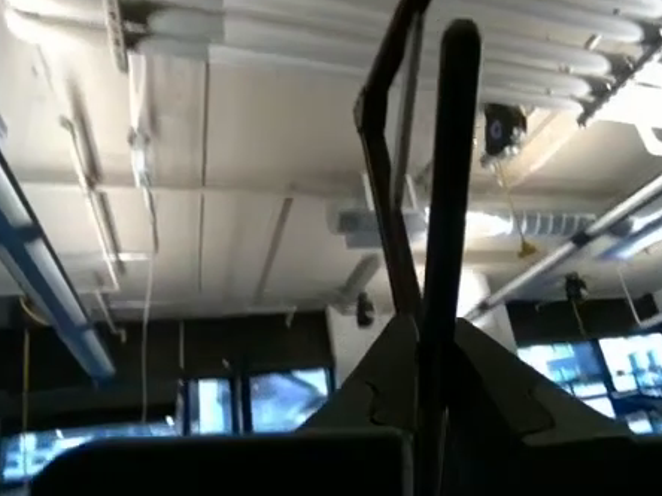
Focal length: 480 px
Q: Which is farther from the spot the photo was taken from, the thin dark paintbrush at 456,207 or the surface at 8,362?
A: The surface at 8,362
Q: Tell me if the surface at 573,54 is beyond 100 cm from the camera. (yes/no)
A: Yes
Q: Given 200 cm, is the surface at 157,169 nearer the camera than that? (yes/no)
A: No
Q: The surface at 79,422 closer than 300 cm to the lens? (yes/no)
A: No
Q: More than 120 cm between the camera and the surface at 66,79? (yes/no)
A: Yes
